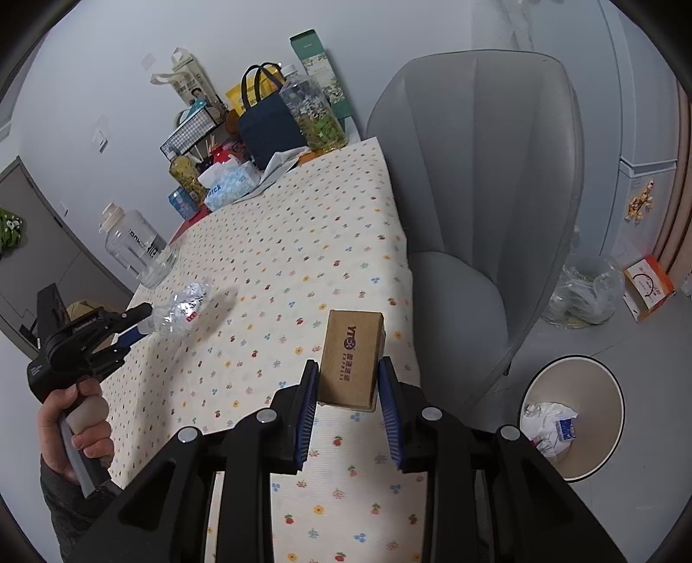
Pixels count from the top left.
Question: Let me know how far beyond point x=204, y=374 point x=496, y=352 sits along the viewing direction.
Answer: 165 mm, approximately.

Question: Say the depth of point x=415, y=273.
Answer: Close to 619 mm.

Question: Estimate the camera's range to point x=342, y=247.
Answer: Depth: 292 mm.

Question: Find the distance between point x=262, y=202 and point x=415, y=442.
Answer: They're about 524 mm apart.

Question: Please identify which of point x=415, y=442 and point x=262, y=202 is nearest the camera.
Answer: I'd say point x=415, y=442.

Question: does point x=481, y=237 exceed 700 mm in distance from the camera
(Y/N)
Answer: N.

